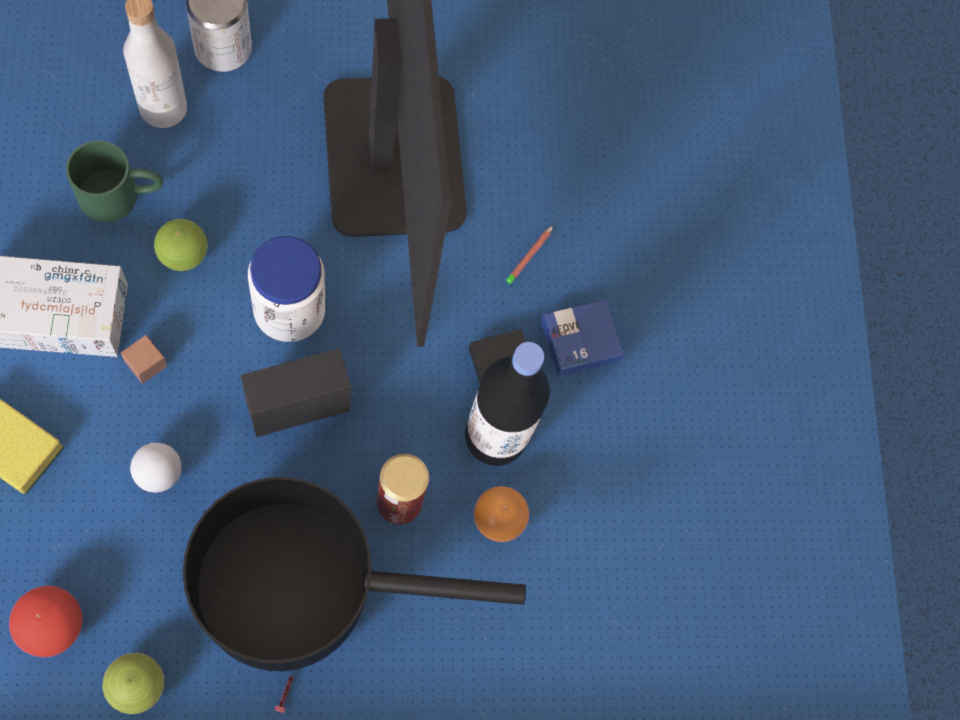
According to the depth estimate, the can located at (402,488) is 1.50 meters from the camera.
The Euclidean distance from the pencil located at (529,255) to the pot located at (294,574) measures 0.49 meters.
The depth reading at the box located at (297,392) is 1.56 meters.
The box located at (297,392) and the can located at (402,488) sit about 0.17 meters from each other.
